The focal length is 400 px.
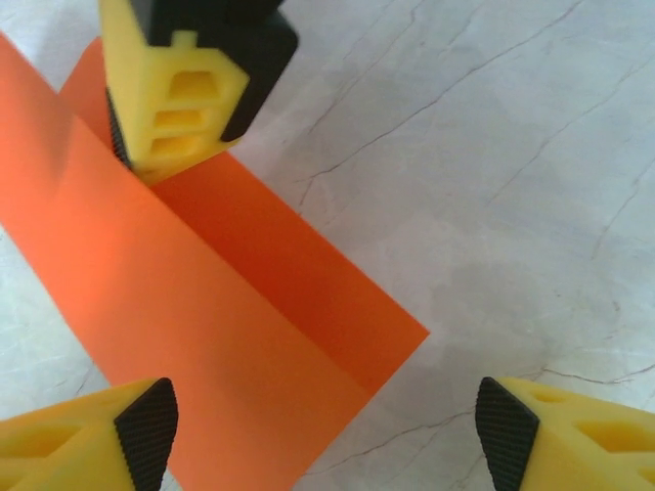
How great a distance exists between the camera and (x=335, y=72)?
135 mm

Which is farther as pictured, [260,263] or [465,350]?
[260,263]

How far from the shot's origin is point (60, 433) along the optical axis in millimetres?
69

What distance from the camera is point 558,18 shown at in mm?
113

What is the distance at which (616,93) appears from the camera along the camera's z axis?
4.14 inches

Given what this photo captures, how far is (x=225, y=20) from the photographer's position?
0.059 m

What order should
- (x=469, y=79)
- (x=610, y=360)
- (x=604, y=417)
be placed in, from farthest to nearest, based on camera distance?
(x=469, y=79) > (x=610, y=360) > (x=604, y=417)

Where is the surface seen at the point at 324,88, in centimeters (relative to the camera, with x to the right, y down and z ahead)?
(0.1, -5.4, 13.6)

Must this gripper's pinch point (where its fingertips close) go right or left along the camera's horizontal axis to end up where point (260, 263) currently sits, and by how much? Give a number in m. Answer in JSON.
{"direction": "left", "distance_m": 0.021}

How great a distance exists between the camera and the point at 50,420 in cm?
7.0

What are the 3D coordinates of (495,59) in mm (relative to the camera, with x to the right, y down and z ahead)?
(51, -55, 117)

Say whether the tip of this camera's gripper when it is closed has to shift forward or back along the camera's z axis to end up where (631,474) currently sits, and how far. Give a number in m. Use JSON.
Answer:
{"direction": "back", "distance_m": 0.039}

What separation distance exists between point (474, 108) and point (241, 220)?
0.082 metres

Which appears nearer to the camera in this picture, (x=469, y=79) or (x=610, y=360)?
(x=610, y=360)

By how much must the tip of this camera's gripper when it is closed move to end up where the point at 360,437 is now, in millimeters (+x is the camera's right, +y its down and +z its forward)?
(11, 20, 24)

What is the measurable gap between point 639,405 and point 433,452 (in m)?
0.051

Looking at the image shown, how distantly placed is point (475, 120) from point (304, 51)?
0.211ft

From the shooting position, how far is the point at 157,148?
0.300 feet

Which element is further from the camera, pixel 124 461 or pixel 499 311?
pixel 499 311

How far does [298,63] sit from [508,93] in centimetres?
7.0

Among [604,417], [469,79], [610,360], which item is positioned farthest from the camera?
[469,79]

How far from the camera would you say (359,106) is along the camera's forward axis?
130 millimetres

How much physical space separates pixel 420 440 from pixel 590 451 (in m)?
0.059

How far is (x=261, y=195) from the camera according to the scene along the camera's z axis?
0.139 m

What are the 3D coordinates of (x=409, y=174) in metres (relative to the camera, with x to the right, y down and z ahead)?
(0.027, -0.022, 0.122)

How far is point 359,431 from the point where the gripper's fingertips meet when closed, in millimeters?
32

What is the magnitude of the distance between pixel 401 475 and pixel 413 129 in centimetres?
10.1
